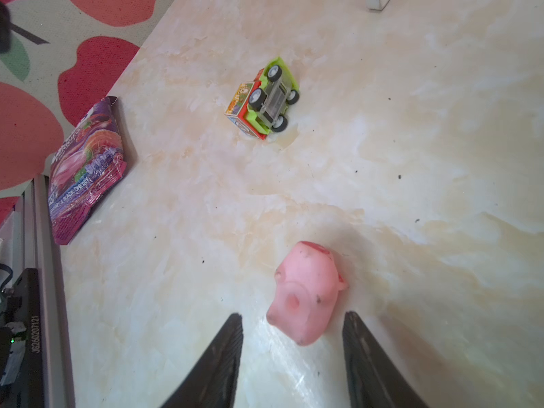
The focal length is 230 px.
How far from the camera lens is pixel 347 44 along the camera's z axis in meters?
0.17

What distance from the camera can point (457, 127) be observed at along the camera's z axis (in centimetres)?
11.3

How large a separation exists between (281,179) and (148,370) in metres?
0.16

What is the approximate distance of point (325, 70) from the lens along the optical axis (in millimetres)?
171

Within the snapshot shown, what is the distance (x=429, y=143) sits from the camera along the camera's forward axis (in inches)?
4.65

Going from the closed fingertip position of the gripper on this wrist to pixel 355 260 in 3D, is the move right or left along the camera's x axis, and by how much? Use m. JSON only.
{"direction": "right", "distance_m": 0.037}

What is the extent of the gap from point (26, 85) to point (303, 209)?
0.50 meters

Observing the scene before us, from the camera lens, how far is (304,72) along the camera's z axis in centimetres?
18.1

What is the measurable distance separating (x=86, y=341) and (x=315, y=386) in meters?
0.22

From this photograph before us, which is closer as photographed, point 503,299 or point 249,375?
point 503,299

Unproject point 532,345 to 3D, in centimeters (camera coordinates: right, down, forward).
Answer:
(10.0, 5.1, 8.1)

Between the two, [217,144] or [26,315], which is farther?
[26,315]

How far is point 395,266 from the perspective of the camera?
112 millimetres

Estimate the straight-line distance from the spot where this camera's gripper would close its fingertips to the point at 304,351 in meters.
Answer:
0.04

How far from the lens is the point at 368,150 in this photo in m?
0.14

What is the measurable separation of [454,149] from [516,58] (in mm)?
55

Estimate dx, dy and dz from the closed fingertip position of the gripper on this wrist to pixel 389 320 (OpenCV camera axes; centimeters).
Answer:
(4.9, 0.5, 1.1)

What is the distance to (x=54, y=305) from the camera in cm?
28.4

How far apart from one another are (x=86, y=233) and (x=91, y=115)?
0.15 meters

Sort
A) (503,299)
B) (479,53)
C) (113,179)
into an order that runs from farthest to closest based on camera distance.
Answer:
(113,179) → (479,53) → (503,299)

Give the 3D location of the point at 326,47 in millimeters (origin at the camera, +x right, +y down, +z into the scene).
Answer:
(44, -118, 177)

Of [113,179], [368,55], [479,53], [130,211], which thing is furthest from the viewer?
[113,179]

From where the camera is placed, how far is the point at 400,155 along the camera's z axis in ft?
0.41

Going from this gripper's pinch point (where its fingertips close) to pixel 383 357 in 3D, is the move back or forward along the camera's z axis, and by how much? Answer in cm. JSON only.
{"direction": "back", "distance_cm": 2.5}

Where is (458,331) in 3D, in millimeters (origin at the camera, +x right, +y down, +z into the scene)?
(80, 51, 93)

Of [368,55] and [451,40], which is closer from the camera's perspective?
[451,40]

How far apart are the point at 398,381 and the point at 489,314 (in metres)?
0.06
